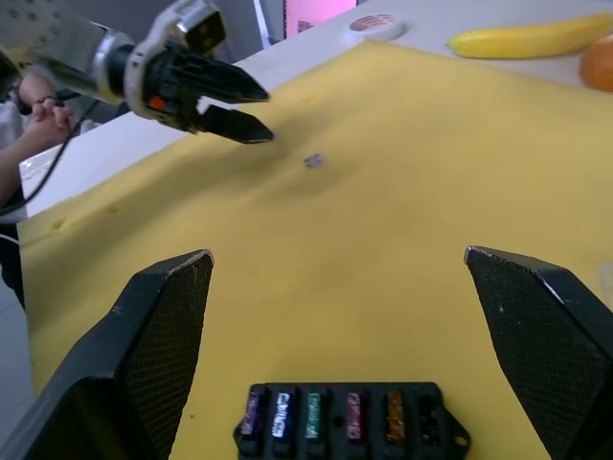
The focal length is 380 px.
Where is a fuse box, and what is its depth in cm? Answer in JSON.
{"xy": [351, 422], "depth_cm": 16.1}
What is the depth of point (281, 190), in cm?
33.3
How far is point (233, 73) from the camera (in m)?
0.292
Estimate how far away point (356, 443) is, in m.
0.156
